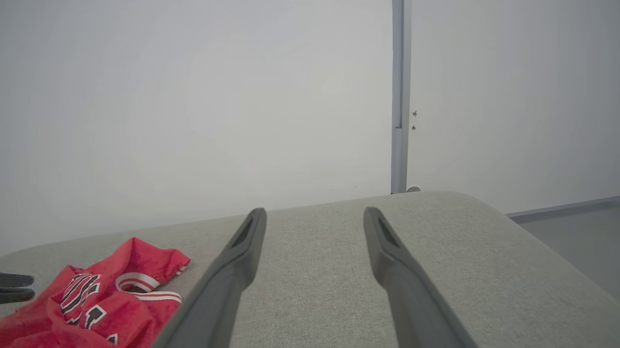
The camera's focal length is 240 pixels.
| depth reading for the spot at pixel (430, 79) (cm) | 61 |
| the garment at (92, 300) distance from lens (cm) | 22 |
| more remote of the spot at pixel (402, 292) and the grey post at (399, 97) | grey post at (399, 97) |
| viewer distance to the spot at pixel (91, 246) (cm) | 47 |
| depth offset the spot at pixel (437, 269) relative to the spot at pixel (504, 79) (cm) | -33 |
